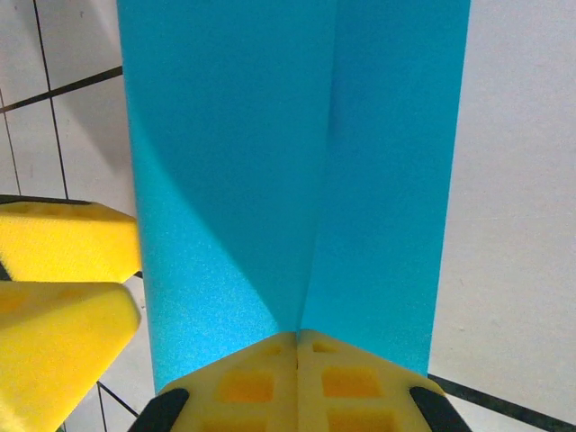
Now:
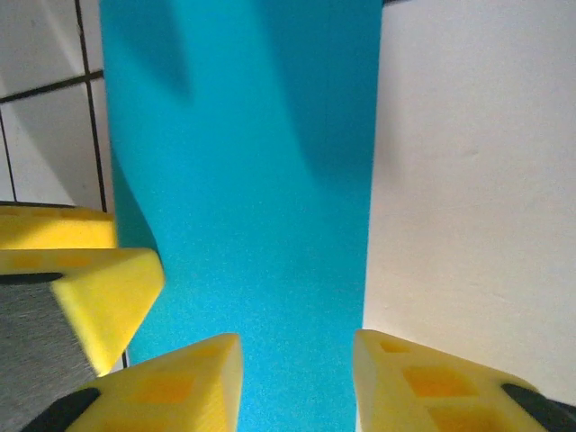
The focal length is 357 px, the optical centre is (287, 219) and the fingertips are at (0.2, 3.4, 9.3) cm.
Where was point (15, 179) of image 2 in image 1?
[66, 172]
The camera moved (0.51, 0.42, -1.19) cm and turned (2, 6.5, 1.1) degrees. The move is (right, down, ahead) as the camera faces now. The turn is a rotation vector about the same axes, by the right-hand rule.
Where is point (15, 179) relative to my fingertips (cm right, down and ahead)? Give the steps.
Match in image 1: (66, 172)
Lens distortion: small
Without the rotation = (66, 172) rotated by (-2, -6.5, -1.1) degrees = (6, 186)
Parallax in x = 6 - 15 = -9 px, too small to triangulate
Depth ≈ 21.9 cm
Right of the camera ≈ -16.9 cm
Down from the camera ≈ -2.5 cm
From the fingertips = (right, down, depth) - fingertips = (-16.9, -2.5, 21.9) - (0.2, 3.4, 9.3) = (-17.1, -5.9, 12.6) cm
Between the fingers? no
